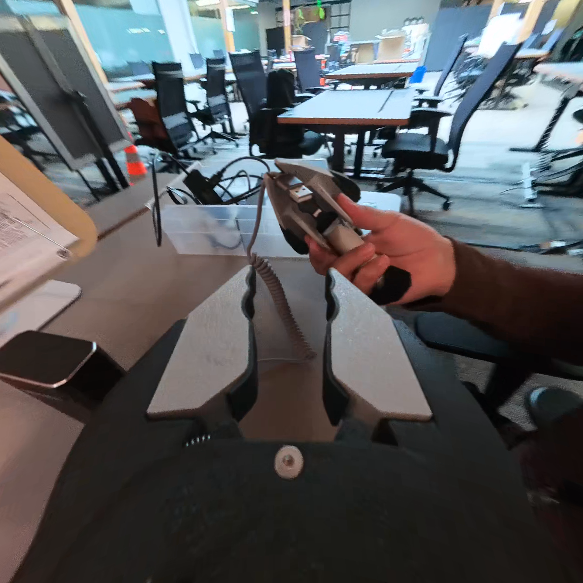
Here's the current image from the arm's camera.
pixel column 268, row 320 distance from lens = 13 in
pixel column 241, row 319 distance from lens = 4 in
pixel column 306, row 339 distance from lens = 12 in
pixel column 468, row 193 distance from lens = 88 in
